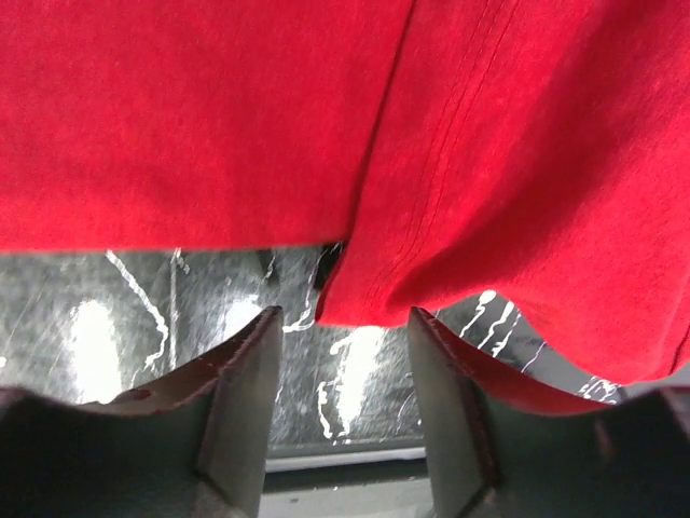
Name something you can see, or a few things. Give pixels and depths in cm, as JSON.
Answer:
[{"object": "shirt", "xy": [217, 108], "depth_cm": 11.3}]

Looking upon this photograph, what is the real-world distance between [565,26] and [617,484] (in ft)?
0.37

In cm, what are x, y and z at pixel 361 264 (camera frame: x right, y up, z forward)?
(0.4, 0.0, 14.2)

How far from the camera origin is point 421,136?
0.407 feet

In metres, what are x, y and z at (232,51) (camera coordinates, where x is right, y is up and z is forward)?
(-0.030, 0.054, 0.106)

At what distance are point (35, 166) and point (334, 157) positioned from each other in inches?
3.23

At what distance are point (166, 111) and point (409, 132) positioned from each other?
67 mm

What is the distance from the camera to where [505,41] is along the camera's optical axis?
0.365ft

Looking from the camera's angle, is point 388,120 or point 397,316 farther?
point 397,316

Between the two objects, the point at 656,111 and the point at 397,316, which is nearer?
the point at 656,111

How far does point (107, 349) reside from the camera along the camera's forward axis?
0.510 feet

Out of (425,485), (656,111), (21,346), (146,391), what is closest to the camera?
(146,391)

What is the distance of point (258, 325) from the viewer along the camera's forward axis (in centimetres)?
12.5

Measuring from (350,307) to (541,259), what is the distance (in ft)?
0.22

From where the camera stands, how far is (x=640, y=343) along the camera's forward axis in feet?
0.52

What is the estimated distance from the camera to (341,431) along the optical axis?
0.714 ft

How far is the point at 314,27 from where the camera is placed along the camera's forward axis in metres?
0.11

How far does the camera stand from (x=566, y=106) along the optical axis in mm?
116
